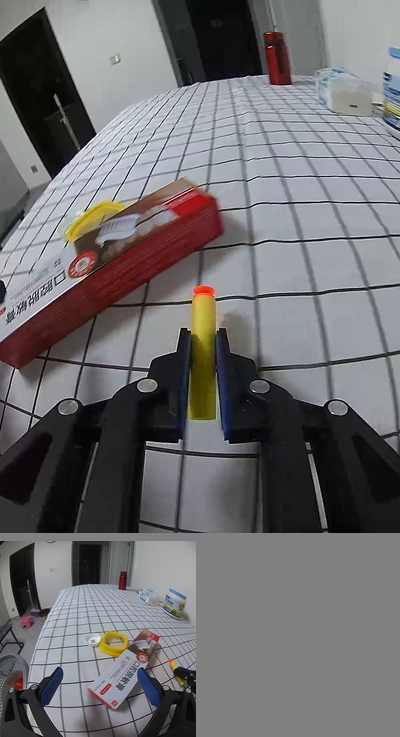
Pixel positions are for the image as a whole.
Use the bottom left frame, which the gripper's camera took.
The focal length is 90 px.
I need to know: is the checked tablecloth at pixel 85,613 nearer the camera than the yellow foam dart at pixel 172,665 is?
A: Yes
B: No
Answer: B
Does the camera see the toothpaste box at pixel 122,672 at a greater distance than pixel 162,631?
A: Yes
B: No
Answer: B
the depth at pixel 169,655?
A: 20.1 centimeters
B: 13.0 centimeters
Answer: A
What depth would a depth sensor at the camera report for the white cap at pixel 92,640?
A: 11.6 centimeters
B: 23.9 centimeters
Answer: B
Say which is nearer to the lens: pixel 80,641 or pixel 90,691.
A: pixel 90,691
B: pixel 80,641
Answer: A
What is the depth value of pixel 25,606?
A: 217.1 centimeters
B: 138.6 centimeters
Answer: A
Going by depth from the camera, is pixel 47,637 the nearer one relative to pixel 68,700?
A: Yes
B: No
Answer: B
